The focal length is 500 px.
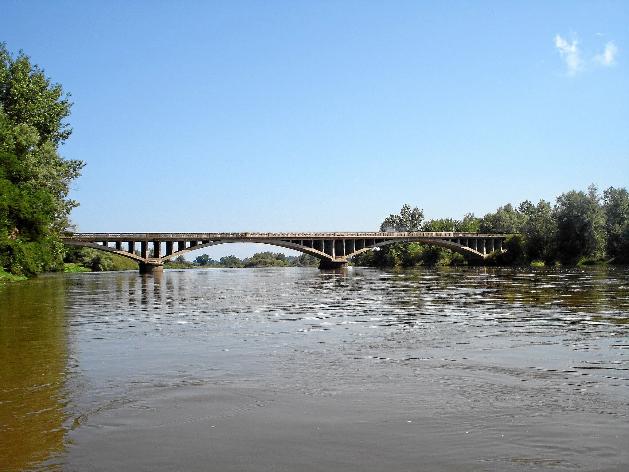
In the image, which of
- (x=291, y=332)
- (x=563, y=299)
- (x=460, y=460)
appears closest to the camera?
(x=460, y=460)

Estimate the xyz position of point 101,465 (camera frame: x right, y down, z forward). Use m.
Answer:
(-1.82, 1.96, 4.24)

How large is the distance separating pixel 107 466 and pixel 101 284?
4500 cm

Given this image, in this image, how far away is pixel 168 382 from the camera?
7215 millimetres

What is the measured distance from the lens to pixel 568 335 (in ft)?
37.2

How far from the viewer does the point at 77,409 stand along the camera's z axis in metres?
5.81

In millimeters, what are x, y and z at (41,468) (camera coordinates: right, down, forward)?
(-2296, 1951, 4164)

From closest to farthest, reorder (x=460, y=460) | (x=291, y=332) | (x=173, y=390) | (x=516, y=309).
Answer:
(x=460, y=460)
(x=173, y=390)
(x=291, y=332)
(x=516, y=309)

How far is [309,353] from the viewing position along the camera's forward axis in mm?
9578

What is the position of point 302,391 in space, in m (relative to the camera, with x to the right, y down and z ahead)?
(-0.15, 2.07, 6.64)

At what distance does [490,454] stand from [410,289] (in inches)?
1053

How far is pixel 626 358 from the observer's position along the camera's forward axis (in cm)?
855

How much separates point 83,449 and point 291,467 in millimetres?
1984

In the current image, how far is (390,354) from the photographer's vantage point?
9.38m

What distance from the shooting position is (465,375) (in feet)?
24.4

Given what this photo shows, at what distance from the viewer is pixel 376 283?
133 ft

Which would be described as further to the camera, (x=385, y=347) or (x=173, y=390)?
(x=385, y=347)

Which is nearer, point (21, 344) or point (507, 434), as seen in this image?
point (507, 434)

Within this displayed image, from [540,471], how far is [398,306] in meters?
15.9

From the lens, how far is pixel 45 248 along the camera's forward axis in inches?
1770

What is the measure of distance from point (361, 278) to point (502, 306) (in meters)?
32.9

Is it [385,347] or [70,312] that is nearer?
[385,347]

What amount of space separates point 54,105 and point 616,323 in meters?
49.9
